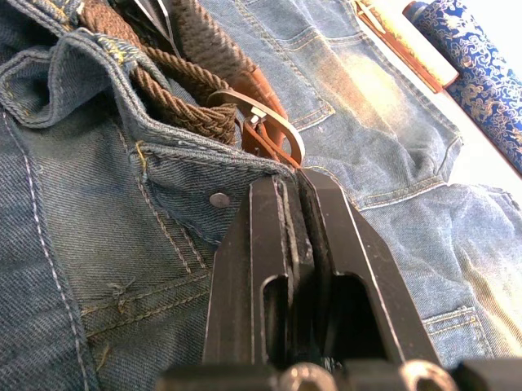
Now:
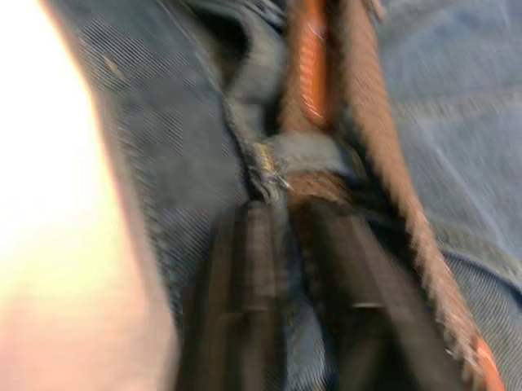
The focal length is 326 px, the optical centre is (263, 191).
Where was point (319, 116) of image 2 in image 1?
out of view
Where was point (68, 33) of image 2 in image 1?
out of view
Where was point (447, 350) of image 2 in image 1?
on the gripper
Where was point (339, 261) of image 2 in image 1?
on the gripper
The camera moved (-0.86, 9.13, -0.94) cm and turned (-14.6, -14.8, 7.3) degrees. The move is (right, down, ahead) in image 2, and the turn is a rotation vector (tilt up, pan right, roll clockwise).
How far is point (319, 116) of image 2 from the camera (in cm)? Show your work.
Same point in image 1: out of view, so can't triangulate
Depth: about 11.1 cm
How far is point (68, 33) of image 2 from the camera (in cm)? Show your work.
Same point in image 1: out of view, so can't triangulate
Depth: about 12.3 cm
